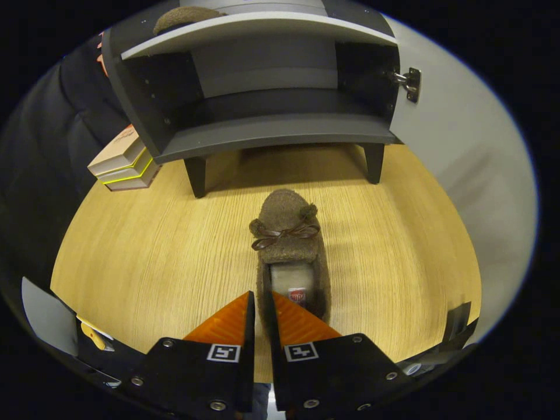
the point at (286, 184) depth estimate: 0.299 metres
the wooden floor at (142, 256) depth value: 0.230 metres
camera depth of the point at (308, 190): 0.286 metres
